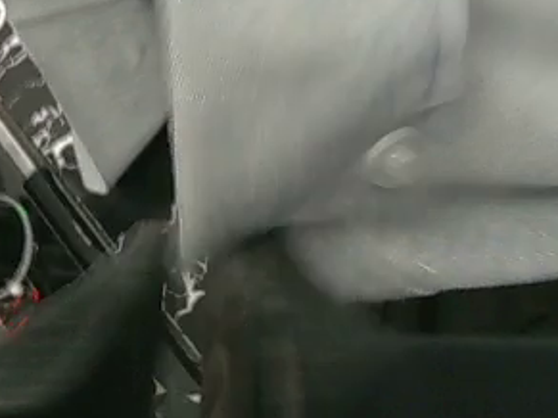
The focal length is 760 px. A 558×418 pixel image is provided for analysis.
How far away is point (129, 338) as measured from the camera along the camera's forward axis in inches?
4.35

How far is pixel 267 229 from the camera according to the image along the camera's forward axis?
0.135 m

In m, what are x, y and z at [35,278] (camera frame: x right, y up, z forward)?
(-0.150, -0.043, 0.461)

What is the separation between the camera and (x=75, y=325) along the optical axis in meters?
0.090

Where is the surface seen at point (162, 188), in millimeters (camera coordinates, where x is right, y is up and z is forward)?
(-68, 12, 435)

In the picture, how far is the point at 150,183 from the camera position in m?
0.440

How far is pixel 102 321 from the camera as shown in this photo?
92 millimetres

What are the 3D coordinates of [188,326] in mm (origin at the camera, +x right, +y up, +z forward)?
(-50, -64, 416)

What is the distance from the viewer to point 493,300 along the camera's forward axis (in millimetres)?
314

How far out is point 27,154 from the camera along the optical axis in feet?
1.610

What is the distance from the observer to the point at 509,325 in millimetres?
310

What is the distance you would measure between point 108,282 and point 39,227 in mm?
383

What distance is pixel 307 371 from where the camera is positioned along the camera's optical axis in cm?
7.6
